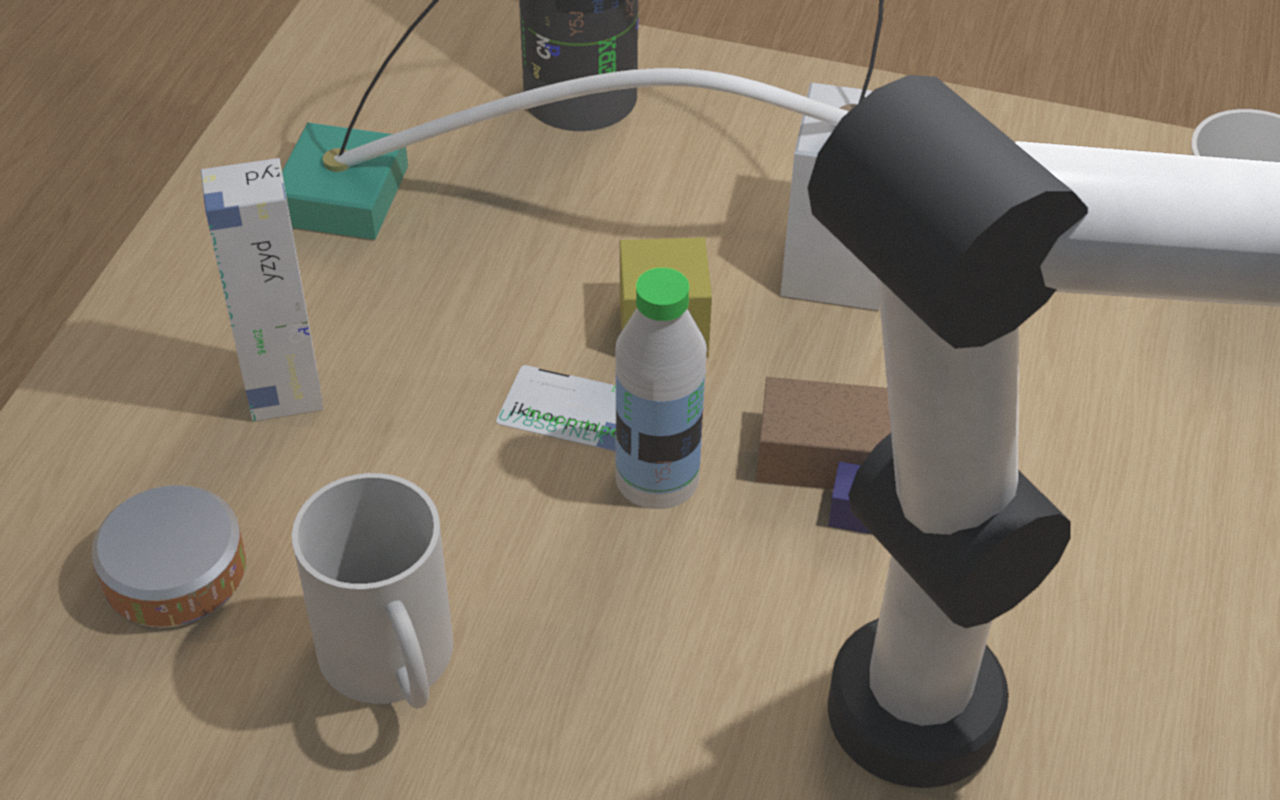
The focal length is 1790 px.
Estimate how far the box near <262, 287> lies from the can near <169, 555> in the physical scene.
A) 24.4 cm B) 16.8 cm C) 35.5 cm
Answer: B)
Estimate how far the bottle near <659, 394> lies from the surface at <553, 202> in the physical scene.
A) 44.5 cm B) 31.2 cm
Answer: B)
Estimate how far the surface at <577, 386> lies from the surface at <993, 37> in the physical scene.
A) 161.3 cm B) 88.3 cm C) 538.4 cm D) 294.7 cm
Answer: A)
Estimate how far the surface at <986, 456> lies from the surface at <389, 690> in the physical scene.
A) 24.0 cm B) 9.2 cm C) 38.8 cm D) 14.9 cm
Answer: C)
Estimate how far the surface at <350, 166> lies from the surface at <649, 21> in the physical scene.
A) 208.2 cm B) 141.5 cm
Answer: B)
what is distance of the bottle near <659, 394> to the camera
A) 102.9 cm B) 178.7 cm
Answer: A)
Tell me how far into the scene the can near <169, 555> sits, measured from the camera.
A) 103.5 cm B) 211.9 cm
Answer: A)
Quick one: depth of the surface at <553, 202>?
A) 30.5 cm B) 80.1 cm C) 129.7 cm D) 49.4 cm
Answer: C)
